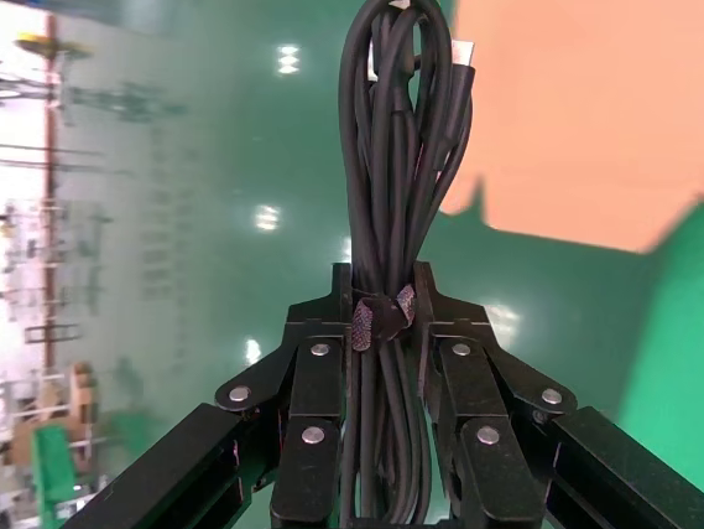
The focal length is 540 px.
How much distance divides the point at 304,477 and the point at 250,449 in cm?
2.4

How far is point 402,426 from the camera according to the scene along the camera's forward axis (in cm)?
15.4

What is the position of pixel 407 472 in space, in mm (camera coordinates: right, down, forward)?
(16, 61, 156)

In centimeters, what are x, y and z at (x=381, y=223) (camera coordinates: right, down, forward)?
(0.8, -1.1, 15.1)

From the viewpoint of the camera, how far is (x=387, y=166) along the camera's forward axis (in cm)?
14.8

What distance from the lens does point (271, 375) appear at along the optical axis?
0.384 feet

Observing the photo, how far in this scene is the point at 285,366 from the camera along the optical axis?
0.399 ft

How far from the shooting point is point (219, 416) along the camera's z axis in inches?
4.03

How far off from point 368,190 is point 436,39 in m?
0.043

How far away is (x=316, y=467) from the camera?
8.7cm

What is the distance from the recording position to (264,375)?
117 millimetres

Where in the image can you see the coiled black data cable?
(400,154)

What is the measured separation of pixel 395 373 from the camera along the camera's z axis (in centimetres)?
15.4
